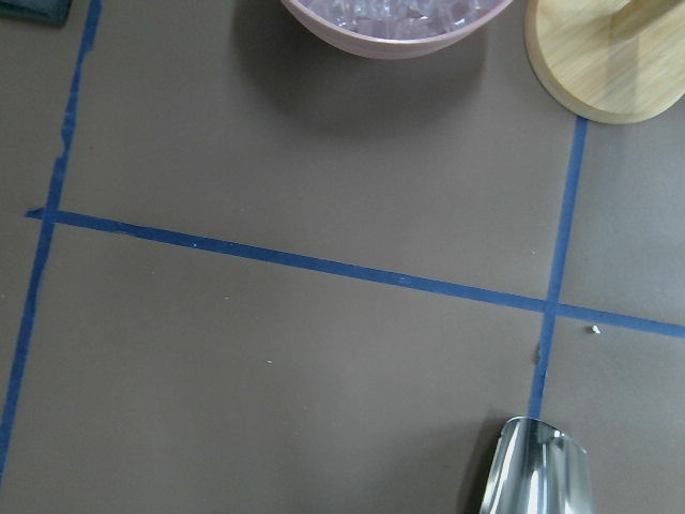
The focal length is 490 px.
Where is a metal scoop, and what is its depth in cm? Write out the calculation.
Position in the image: (538, 471)
Endpoints: (492, 465), (587, 465)
Apparent size = 587 - 492 = 95 px
Actual size: about 7.4 cm
Distance = focal length * actual size / apparent size = 490 * 7.4 / 95 = 38.2 cm
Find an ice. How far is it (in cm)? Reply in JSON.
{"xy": [377, 18], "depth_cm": 34.7}
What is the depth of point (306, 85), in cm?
39.6
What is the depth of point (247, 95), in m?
0.39
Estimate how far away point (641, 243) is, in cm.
40.6
